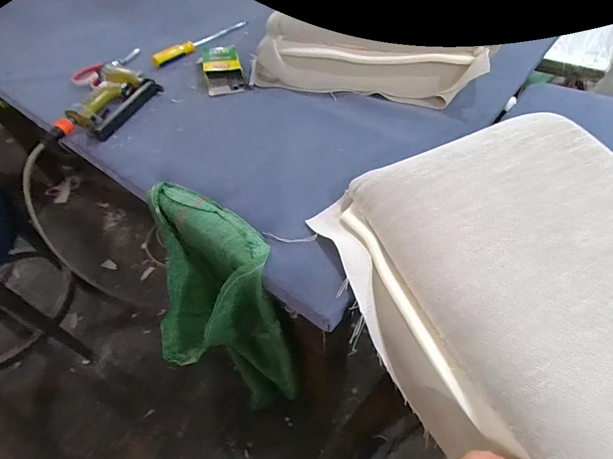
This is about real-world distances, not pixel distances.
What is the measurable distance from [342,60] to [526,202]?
1.517 feet

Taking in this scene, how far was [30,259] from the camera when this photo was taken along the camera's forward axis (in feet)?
3.797

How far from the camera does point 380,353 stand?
16.51 inches

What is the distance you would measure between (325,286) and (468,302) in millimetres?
158

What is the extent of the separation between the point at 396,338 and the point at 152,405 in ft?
3.368

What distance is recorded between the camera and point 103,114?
651 mm

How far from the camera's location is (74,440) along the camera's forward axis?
1.043m

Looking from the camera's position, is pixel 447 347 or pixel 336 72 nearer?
pixel 447 347

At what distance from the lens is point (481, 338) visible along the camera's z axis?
353 millimetres

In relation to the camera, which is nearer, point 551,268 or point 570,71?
point 551,268

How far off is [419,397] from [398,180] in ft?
0.872

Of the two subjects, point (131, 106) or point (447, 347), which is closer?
point (447, 347)

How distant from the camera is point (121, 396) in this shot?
3.732ft

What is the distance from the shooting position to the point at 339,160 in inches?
22.30

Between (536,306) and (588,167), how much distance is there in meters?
0.241

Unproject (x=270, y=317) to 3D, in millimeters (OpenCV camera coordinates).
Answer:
(-55, 135, 536)

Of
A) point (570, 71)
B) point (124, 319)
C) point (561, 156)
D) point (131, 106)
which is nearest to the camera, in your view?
point (561, 156)

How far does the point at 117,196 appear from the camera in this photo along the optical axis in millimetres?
1428

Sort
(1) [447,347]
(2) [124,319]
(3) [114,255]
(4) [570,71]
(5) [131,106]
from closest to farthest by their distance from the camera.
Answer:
(1) [447,347], (5) [131,106], (4) [570,71], (2) [124,319], (3) [114,255]

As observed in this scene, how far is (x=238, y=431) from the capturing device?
1.024 meters

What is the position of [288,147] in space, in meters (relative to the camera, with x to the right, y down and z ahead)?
(-0.030, -0.136, 0.581)

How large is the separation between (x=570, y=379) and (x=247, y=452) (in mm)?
936

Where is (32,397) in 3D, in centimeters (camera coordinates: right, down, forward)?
(-87.4, 53.7, 111.1)
